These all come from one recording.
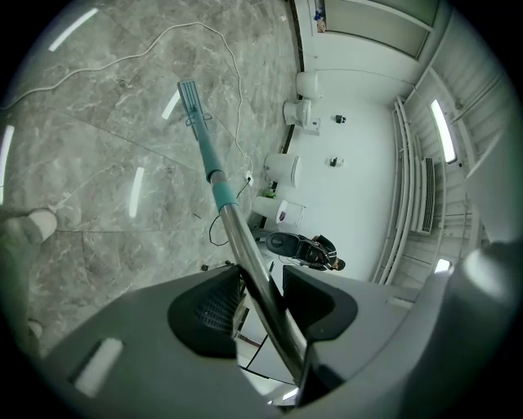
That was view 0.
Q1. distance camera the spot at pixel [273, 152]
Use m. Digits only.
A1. 1.97

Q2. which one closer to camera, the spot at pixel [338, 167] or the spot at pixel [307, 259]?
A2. spot at pixel [307, 259]

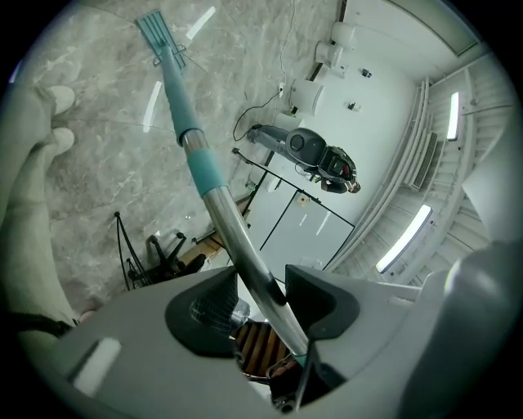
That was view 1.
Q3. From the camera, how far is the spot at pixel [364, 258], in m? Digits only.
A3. 2.01

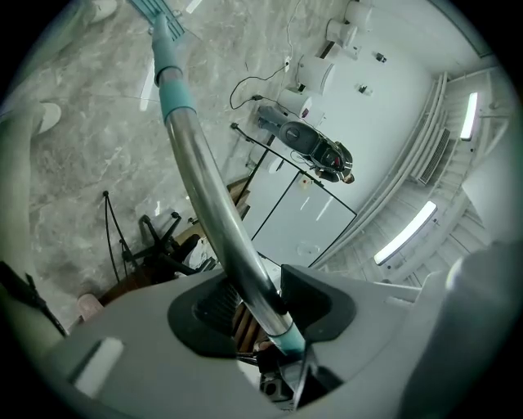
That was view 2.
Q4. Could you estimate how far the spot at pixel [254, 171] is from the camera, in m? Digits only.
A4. 1.46

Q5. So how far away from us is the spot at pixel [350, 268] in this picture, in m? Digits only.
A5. 2.15

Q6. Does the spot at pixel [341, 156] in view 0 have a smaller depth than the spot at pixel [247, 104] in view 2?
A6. no

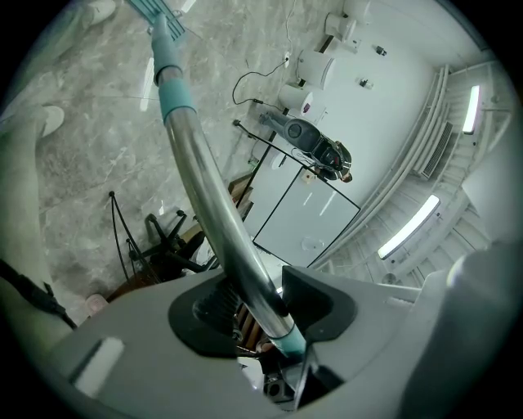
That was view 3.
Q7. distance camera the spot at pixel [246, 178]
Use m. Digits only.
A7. 2.45

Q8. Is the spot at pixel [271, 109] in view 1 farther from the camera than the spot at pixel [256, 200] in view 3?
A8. no

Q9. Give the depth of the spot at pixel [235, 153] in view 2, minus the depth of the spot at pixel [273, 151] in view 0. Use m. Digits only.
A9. -0.35

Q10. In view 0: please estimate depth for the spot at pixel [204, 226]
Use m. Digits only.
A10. 0.96

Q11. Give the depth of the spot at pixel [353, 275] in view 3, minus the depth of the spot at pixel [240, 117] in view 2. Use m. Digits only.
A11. 0.93

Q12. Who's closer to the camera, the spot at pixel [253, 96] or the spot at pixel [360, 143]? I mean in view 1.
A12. spot at pixel [253, 96]

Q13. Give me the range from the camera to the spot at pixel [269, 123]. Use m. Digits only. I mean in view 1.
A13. 1.68

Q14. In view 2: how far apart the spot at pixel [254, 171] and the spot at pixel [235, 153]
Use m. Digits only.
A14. 0.42

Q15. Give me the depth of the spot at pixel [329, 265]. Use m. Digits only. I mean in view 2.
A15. 2.73

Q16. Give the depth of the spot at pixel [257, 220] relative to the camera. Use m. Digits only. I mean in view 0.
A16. 2.24

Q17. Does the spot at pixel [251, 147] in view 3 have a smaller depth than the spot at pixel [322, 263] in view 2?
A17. yes

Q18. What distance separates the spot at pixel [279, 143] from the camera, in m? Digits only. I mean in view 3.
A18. 2.38

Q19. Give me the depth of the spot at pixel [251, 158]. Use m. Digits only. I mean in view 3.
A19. 2.18

